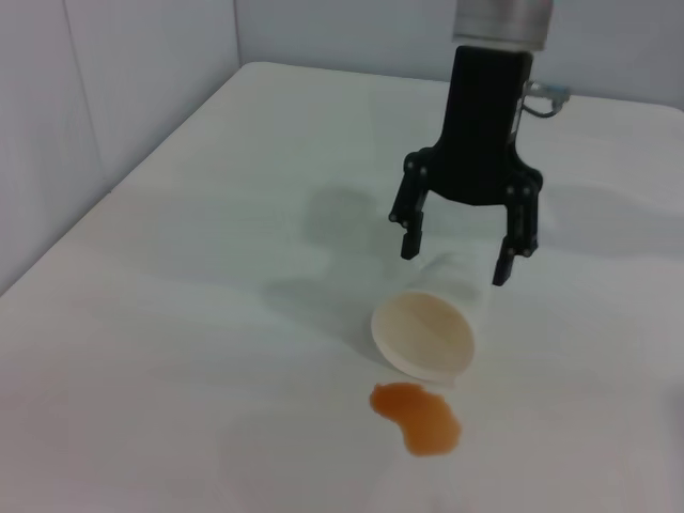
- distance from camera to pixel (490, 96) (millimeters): 411
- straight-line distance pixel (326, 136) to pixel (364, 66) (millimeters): 208
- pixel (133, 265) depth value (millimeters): 554
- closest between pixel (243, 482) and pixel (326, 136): pixel (243, 482)
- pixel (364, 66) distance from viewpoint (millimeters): 922
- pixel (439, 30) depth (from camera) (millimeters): 867
